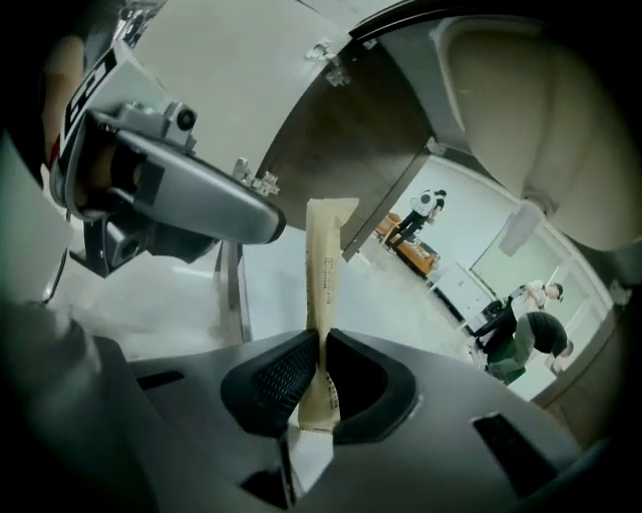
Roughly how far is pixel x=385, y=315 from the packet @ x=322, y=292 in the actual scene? 841 millimeters
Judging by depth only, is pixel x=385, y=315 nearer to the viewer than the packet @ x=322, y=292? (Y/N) N
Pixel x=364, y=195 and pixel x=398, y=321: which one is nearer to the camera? Pixel x=364, y=195
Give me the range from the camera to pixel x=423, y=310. 1318 millimeters
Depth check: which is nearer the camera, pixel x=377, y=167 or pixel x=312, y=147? Pixel x=312, y=147
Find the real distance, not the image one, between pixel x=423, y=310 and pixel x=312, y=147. 1675 millimeters
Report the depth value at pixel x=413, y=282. 2096 millimeters
